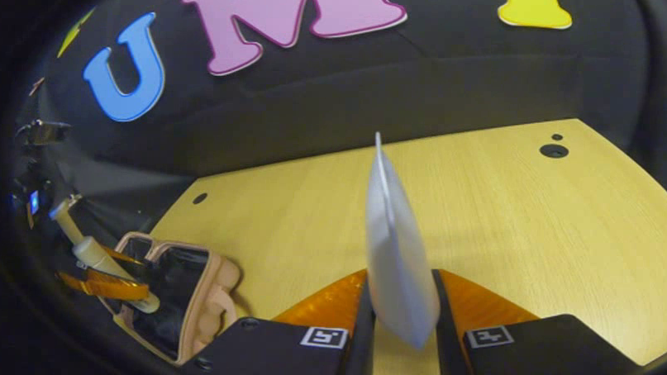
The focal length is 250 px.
how far away is the point at column 472, row 98 from the camera in this shot
41.3 cm

Camera-wise, the point at column 272, row 302 or the point at column 333, row 143, which is closer?
the point at column 272, row 302

Depth reading at the point at column 331, row 232?
38.1 cm

What's the depth of the point at column 370, row 152 in this frame?
53.7 cm

From the camera's point of view, is the point at column 302, row 278 more than 20 cm away?
yes

Can you measure the point at column 333, row 143 to the point at column 302, row 278?
35.3 cm

How far is the point at column 331, row 232 located from the point at column 272, row 302?
15.5 cm

